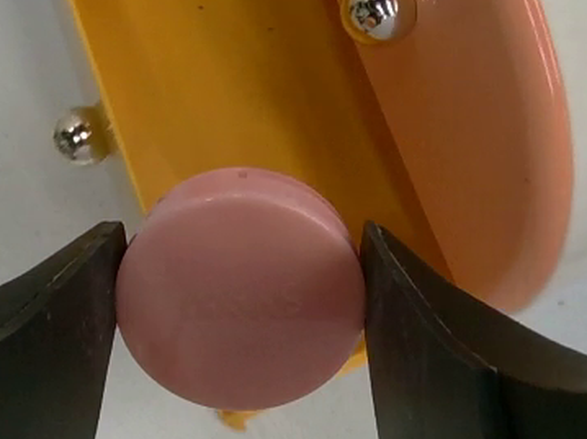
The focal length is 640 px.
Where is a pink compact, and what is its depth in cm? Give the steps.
Location: (241, 286)
Endpoints: (116, 289), (363, 289)
Size in pixels = 363 − 116 = 247 px
Physical size ≈ 5.2 cm
Distance from the camera = focal length × physical size ÷ size in pixels = 640 × 5.2 ÷ 247 = 13.5 cm
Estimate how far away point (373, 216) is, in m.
0.298
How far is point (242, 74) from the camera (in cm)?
29.2
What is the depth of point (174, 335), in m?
0.136
